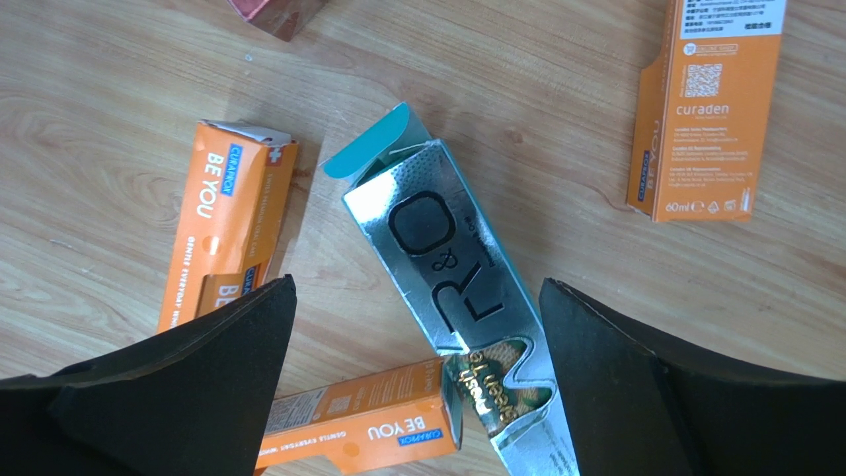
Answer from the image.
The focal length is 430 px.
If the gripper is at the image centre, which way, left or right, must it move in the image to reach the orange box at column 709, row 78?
Right

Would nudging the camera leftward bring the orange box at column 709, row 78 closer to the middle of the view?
No

